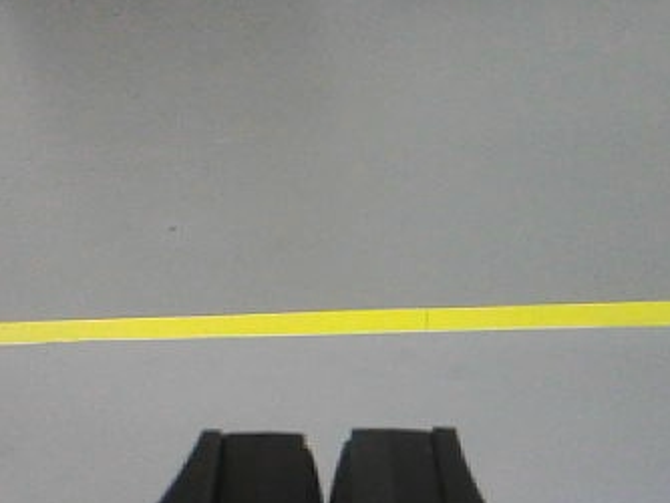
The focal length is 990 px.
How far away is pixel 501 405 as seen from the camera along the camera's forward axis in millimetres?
1341

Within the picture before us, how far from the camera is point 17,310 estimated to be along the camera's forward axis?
1.64m

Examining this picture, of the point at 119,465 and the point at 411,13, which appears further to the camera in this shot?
the point at 411,13

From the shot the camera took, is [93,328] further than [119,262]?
No

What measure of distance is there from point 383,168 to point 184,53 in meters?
0.75

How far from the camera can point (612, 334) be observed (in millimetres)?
1426

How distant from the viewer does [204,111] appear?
2125mm

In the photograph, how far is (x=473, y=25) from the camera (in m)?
2.31

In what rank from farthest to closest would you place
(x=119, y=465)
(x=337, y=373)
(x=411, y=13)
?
(x=411, y=13) → (x=337, y=373) → (x=119, y=465)

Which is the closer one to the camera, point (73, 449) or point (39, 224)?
point (73, 449)

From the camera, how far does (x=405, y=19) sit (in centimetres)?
237.1

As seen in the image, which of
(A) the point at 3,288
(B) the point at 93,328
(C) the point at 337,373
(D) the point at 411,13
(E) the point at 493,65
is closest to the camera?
(C) the point at 337,373

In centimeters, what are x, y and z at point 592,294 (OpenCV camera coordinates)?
(38.7, 6.5, 150.3)

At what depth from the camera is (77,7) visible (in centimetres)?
268.9

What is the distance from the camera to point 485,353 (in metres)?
1.43

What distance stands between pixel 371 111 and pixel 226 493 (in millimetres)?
1949

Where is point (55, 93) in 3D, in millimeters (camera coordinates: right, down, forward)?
(-642, -363, 2286)

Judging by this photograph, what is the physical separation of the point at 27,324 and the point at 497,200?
816 mm

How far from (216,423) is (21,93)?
1260 mm

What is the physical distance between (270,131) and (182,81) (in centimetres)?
34.7

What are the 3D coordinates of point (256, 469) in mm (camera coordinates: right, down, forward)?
(-10, 27, 122)

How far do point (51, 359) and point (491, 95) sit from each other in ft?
3.36

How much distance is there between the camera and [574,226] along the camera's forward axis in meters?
1.65
